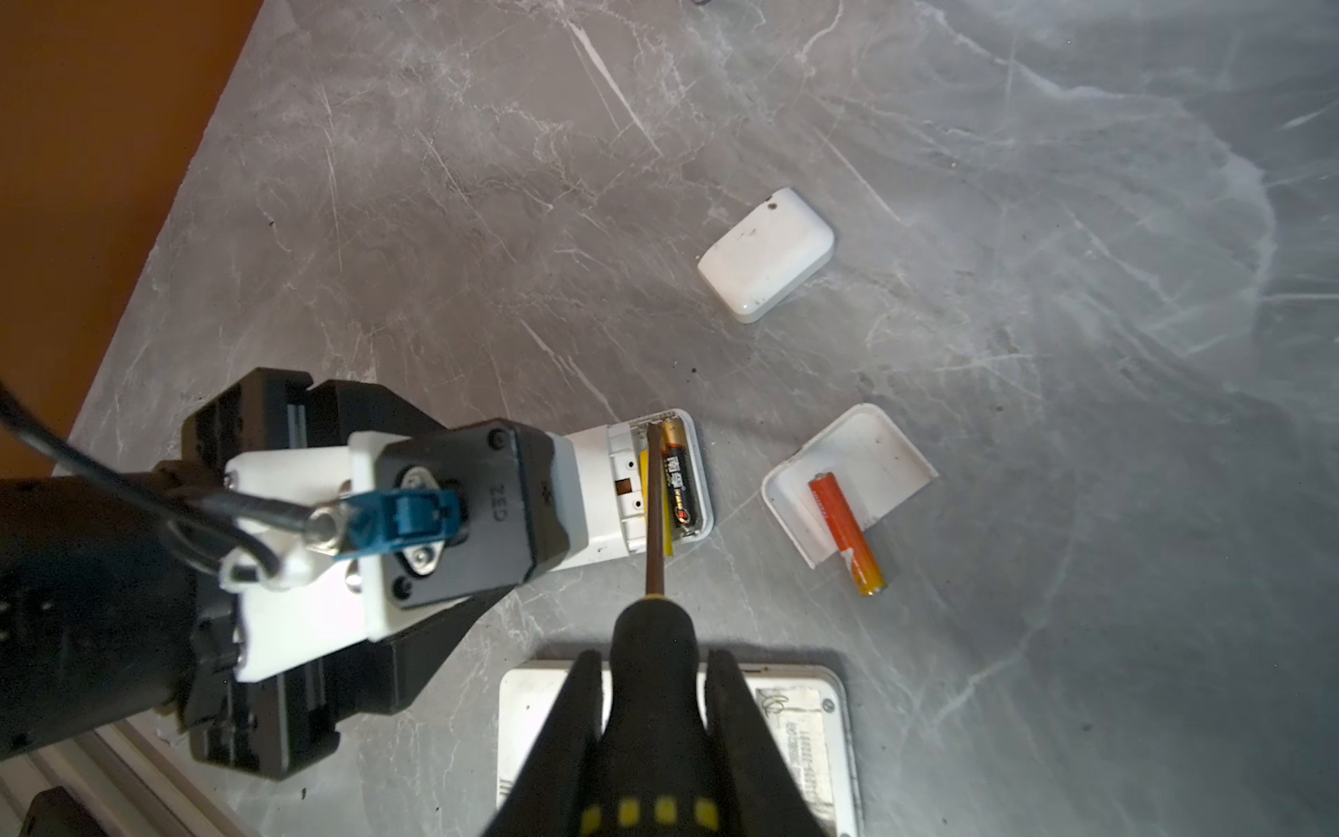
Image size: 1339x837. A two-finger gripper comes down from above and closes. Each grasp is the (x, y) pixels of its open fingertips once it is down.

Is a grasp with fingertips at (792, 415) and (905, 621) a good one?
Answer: Yes

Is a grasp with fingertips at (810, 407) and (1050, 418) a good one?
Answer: No

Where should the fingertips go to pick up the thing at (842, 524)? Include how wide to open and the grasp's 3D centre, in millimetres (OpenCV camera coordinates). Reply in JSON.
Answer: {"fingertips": [[761, 571], [944, 421]], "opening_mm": 89, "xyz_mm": [77, 34, 183]}

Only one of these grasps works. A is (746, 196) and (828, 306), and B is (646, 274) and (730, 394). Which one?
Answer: A

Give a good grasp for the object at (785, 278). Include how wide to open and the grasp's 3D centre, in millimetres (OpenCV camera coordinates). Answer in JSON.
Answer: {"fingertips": [[732, 219], [808, 308]], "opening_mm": 59, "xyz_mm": [53, -63, 218]}

